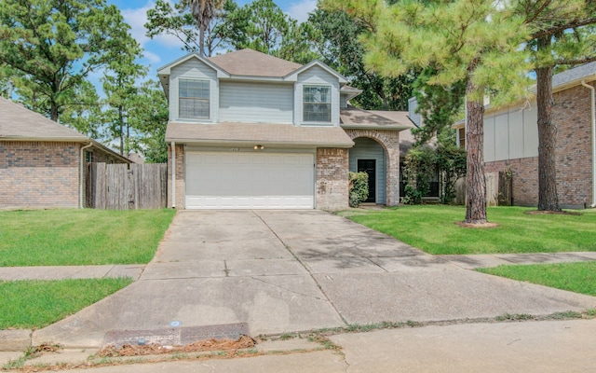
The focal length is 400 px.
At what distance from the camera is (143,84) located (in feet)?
112

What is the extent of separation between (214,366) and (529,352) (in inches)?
111

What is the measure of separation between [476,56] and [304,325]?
6890mm

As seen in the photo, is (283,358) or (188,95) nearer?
(283,358)

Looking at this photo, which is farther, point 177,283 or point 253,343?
point 177,283

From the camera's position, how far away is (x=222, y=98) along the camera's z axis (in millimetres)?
16125

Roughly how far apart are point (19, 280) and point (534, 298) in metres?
6.87

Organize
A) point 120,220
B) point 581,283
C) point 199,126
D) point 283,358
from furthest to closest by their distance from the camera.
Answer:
point 199,126 > point 120,220 > point 581,283 > point 283,358

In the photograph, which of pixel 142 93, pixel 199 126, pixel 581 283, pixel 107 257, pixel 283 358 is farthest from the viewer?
pixel 142 93

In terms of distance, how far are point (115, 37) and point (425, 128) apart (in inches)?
795

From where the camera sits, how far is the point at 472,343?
12.6 ft

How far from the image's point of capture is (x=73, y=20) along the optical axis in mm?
25141

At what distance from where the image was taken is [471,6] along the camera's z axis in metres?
7.83

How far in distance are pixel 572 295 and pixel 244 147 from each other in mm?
11854

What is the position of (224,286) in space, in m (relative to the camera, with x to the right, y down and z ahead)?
(-0.99, 1.36, 5.46)

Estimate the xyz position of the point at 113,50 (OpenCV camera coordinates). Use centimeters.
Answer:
(-1214, -890, 2641)

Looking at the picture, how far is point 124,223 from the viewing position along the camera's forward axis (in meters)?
10.4

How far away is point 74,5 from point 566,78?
89.2 feet

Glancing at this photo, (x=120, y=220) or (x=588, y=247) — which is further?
(x=120, y=220)

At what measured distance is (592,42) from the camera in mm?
10984

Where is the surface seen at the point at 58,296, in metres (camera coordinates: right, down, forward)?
(-2.89, 1.32, 4.84)

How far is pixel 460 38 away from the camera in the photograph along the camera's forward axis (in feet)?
26.7

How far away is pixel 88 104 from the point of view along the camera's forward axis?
27.4 meters
